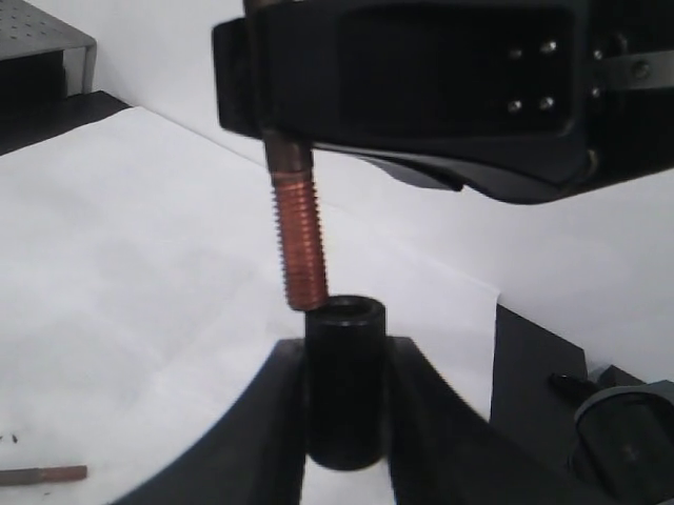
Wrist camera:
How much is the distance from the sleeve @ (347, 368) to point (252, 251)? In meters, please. about 0.504 m
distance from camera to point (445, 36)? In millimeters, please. about 97 mm
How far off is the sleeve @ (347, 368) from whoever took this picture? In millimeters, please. about 104 mm
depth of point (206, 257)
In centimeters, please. about 56.3 cm
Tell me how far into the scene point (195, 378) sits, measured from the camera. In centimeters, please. about 44.2 cm
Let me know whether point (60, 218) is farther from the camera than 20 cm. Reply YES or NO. YES
